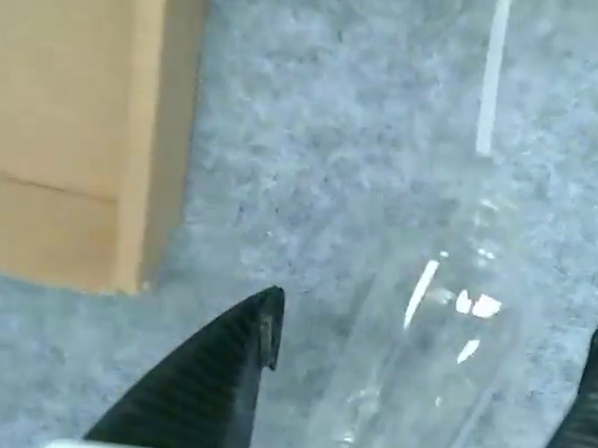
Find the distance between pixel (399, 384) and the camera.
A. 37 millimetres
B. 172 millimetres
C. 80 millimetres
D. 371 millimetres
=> B.
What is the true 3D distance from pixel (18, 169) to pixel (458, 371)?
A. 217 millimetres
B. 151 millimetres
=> B.
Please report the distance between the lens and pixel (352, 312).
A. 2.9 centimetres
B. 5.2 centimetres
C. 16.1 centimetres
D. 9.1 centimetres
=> C.
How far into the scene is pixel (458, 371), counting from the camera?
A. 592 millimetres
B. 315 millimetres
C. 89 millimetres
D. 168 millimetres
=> D.
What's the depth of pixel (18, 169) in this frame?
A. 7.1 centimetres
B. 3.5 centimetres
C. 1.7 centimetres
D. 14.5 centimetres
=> D.
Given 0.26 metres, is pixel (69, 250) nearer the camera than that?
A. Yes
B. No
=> A.
